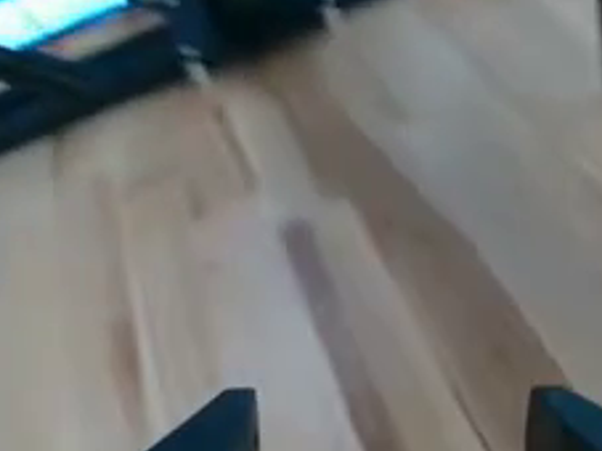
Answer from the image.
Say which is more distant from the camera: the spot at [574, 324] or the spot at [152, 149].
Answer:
The spot at [152, 149]
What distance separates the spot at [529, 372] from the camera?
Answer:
34.9 cm
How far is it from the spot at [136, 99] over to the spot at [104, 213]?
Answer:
13.6 cm
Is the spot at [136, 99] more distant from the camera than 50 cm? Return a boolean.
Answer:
True
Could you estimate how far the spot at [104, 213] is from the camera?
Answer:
54.6 cm
